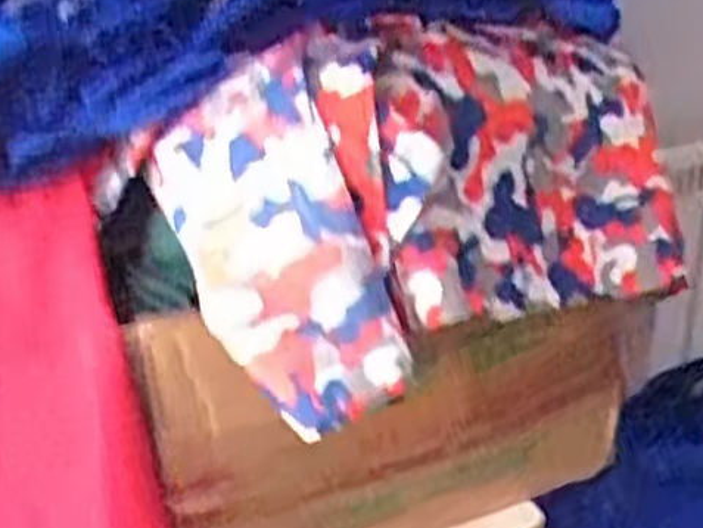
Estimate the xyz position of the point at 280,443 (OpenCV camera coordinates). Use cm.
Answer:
(-4.6, 11.6, 72.1)

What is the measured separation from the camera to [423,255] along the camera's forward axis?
670mm

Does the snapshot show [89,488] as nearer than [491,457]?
Yes

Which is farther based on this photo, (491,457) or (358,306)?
(491,457)

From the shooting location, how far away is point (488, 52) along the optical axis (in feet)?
2.532

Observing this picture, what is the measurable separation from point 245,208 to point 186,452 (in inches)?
6.54

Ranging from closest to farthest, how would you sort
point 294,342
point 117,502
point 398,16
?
1. point 294,342
2. point 117,502
3. point 398,16

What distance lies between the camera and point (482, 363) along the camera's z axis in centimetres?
78.0

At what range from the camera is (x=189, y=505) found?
0.720 metres

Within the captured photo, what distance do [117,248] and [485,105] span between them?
0.254m

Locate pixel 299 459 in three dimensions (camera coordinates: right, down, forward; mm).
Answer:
(-34, 129, 737)

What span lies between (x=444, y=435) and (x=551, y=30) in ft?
1.046

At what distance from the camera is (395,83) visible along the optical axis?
0.681 metres

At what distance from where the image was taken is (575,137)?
0.768 metres

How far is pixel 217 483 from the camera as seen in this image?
28.35 inches

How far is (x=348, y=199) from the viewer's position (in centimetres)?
64.4

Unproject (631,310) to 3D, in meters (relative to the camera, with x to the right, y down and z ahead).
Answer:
(0.209, 0.035, 0.830)

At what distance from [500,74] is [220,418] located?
29.6cm

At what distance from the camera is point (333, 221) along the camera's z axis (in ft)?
2.099

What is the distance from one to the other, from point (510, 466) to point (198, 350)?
29.0 cm

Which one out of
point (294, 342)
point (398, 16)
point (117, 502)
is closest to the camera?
point (294, 342)

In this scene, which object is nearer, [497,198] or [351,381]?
[351,381]

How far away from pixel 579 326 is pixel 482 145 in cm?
17.5
